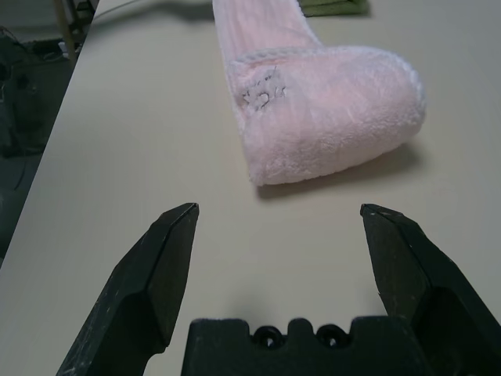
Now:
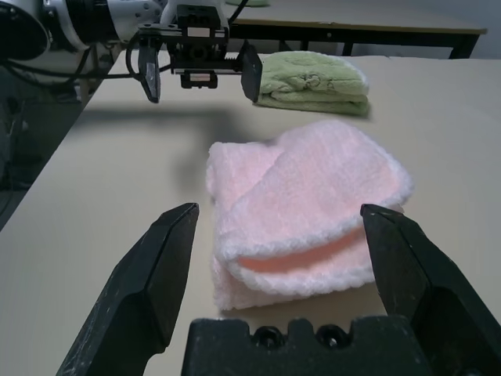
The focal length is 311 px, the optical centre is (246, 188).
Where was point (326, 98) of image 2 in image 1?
[325, 0]
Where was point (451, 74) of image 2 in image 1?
out of view
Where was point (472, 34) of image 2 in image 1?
out of view
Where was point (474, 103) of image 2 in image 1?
out of view
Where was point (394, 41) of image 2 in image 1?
out of view
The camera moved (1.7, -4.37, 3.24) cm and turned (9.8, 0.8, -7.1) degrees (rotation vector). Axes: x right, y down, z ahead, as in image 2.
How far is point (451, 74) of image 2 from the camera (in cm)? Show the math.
Same point in image 1: out of view, so can't triangulate
Depth by eye ≈ 65.9 cm
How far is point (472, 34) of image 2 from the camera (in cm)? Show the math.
Same point in image 1: out of view, so can't triangulate
Depth by eye ≈ 108.0 cm
